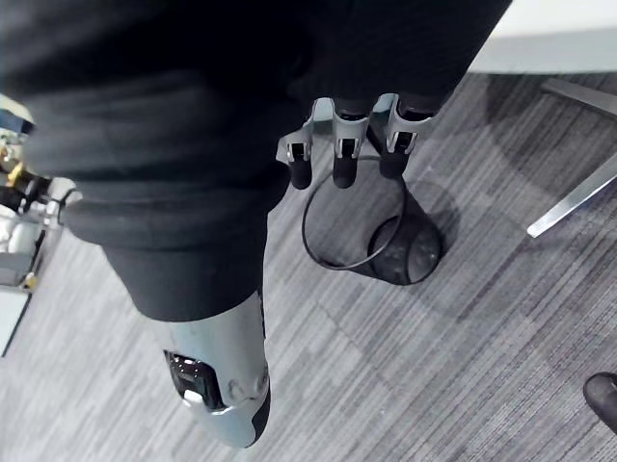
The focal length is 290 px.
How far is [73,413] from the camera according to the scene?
57.12 inches

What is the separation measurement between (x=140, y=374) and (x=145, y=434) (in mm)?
223

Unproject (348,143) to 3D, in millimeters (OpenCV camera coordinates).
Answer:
(23, -47, 140)

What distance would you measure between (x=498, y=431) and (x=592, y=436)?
121 mm

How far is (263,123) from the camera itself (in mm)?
52

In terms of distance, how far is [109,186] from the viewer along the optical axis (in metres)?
0.049

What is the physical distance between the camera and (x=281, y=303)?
32.59 inches

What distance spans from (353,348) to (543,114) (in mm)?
604

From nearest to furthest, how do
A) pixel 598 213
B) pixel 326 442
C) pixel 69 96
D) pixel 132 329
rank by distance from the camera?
pixel 69 96 < pixel 598 213 < pixel 326 442 < pixel 132 329

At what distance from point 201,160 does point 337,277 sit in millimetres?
706

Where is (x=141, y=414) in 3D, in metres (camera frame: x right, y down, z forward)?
(-0.600, 0.649, 1.096)

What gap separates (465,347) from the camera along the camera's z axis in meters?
0.532

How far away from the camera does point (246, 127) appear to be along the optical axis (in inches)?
1.93

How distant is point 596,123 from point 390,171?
577mm

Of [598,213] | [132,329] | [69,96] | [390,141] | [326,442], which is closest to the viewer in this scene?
[69,96]

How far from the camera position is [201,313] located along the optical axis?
0.210 ft

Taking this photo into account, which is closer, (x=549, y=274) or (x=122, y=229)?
(x=122, y=229)

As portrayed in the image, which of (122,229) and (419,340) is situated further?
(419,340)

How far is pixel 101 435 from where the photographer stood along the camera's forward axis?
1217mm

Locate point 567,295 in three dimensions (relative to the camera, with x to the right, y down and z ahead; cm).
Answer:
(42.7, 8.6, 46.5)

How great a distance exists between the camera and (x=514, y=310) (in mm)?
503

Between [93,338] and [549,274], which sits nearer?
[549,274]

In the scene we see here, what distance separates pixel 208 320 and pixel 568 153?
0.685 meters
